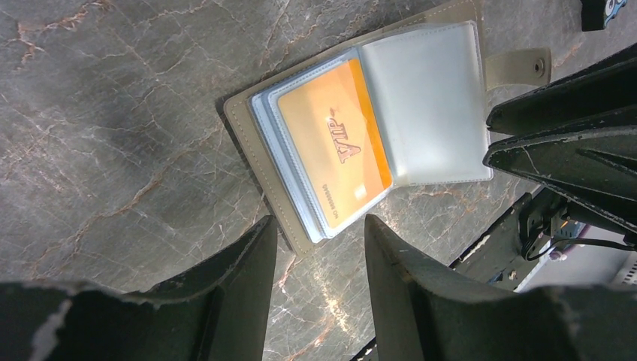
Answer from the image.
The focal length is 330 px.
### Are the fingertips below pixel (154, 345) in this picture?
nope

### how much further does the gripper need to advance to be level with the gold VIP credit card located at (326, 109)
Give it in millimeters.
59

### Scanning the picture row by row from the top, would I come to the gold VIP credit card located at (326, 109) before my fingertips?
yep

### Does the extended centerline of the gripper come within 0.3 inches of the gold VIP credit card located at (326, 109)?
nope

